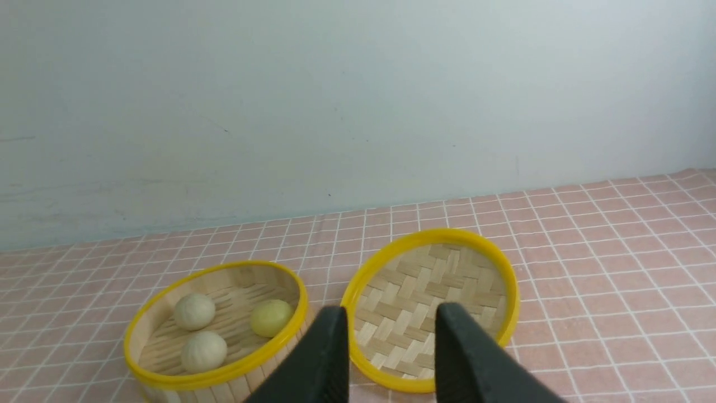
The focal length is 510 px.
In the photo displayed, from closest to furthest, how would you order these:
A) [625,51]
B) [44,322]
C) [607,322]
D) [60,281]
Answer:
[607,322]
[625,51]
[44,322]
[60,281]

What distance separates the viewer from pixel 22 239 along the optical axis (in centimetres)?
102.4

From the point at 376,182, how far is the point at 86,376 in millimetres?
521

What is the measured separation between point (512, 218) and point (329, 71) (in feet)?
1.25

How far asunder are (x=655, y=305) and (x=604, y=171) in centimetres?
30.2

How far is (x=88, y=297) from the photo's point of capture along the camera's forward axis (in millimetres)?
875

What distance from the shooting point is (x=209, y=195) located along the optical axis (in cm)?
92.9

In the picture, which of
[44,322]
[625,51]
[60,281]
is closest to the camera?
[625,51]

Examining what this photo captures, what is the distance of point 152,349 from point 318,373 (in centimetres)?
65.5

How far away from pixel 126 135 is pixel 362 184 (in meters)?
0.42

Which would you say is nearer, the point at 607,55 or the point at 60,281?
the point at 607,55

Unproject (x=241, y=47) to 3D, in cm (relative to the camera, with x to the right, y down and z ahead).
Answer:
(-19.7, -25.2, 78.7)

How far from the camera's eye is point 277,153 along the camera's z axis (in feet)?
2.87

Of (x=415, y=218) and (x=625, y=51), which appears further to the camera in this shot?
(x=415, y=218)

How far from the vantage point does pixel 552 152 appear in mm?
833

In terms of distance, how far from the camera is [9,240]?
1029 millimetres

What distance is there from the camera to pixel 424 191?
0.89 m

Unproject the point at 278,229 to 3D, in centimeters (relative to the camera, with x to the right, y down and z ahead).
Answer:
(-17.1, 3.6, 96.0)

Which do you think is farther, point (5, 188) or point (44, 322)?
point (5, 188)

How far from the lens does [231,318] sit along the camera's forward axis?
698 mm

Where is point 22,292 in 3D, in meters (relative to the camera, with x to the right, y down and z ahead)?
(-0.641, 0.151, 0.941)

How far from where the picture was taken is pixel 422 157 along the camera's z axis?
855 millimetres

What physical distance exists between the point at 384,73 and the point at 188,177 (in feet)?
1.31
